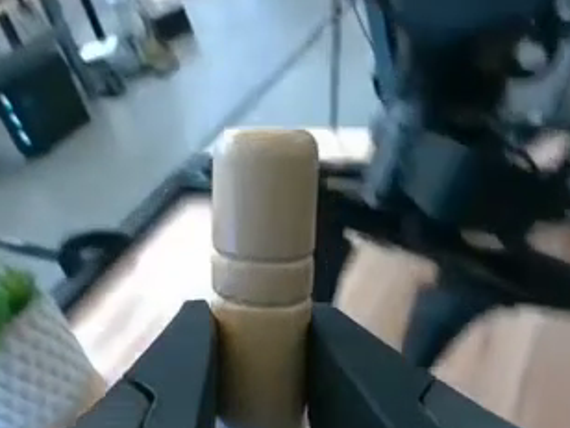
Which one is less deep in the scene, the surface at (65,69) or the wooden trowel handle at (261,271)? wooden trowel handle at (261,271)
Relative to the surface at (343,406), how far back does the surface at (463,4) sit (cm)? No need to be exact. 18
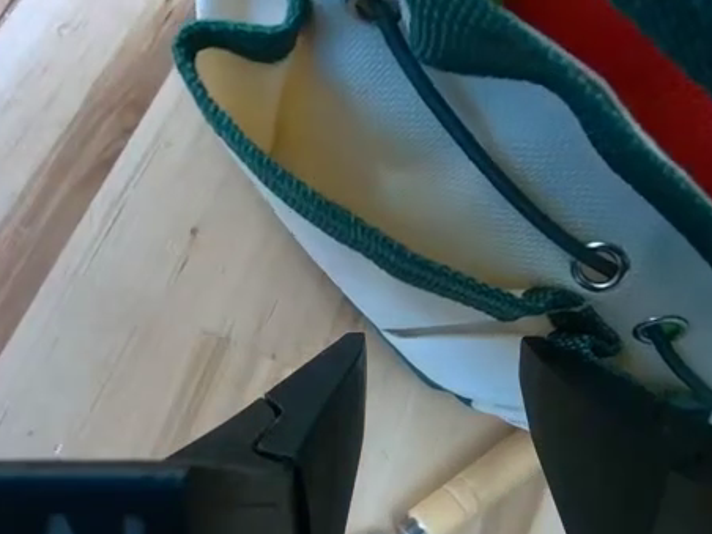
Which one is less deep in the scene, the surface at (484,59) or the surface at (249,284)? surface at (484,59)
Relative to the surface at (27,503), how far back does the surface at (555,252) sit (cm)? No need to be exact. 5
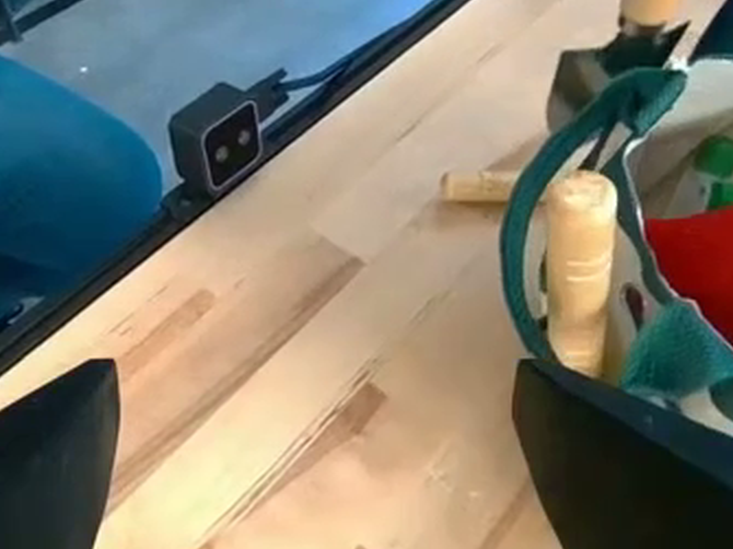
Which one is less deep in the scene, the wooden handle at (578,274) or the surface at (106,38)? wooden handle at (578,274)
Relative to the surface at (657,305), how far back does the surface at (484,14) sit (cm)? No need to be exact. 34
